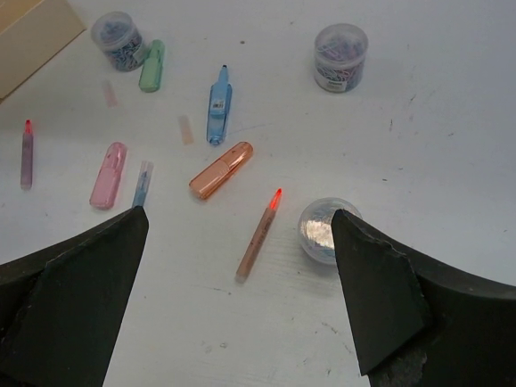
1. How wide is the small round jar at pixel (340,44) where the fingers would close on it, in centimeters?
5.4
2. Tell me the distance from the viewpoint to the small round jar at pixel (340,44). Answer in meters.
0.388
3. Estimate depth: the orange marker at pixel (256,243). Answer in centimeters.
36.1
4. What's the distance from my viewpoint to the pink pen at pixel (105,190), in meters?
0.409
